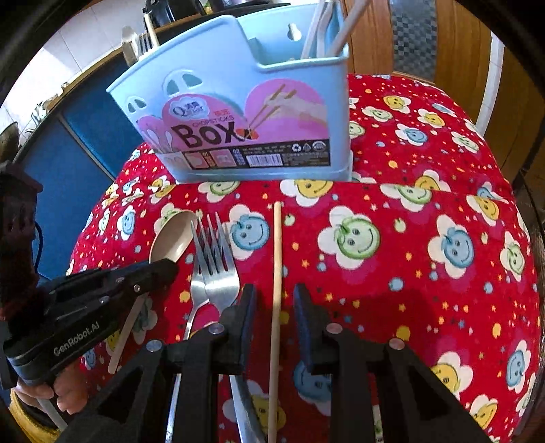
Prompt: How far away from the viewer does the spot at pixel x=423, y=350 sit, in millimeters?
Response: 81 mm

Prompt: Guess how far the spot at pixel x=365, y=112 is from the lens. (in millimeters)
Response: 203 mm

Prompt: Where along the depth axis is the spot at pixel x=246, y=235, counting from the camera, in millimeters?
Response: 147 mm

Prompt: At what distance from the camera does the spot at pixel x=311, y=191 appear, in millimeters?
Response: 146 mm

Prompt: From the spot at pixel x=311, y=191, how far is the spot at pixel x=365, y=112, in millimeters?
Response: 156 mm

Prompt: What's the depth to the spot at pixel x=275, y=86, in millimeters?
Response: 92 mm

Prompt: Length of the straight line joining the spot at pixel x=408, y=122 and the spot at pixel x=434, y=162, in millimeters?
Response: 73 mm

